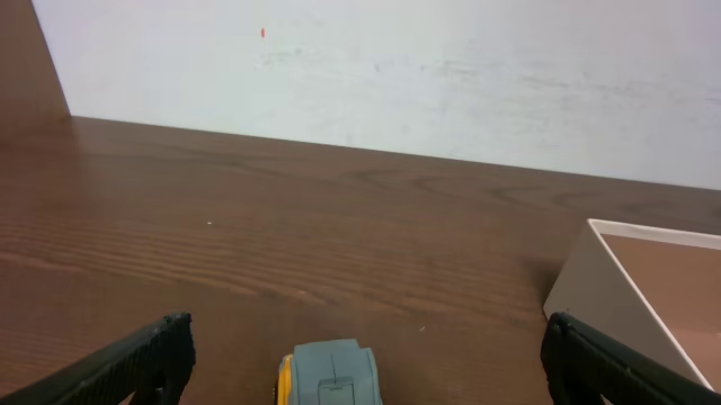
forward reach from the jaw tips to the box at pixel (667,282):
17.1 cm
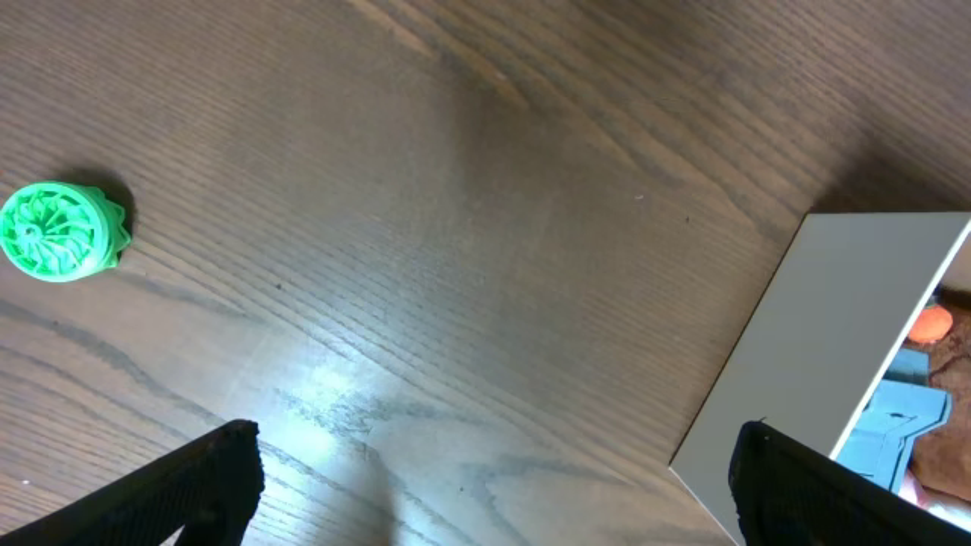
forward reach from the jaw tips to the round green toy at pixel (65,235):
16.2 cm
